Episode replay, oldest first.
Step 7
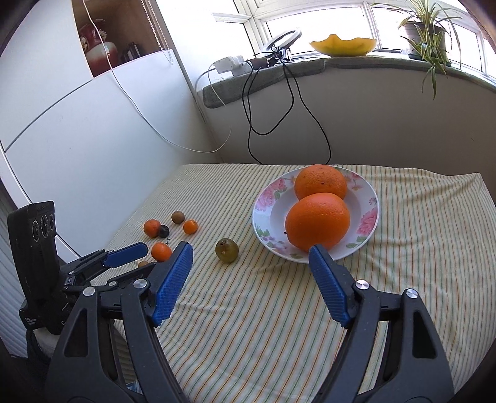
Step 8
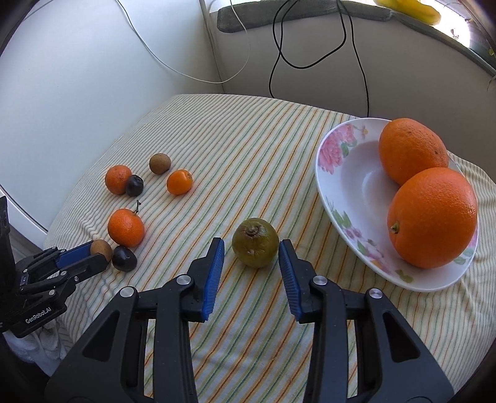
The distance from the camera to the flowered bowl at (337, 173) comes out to 0.142 m.
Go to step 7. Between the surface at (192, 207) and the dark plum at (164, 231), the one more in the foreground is the dark plum at (164, 231).
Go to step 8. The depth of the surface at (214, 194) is 0.178 m.
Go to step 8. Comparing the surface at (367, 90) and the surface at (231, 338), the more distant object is the surface at (367, 90).
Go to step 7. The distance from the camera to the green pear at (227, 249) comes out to 0.247 m.
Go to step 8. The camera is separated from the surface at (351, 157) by 0.156 m.
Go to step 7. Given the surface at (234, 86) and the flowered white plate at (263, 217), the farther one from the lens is the surface at (234, 86).
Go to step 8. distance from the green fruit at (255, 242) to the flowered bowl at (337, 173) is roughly 0.087 m
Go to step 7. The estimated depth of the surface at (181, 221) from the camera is 0.364 m.
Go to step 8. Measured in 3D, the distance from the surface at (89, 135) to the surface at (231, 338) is 0.396 m.
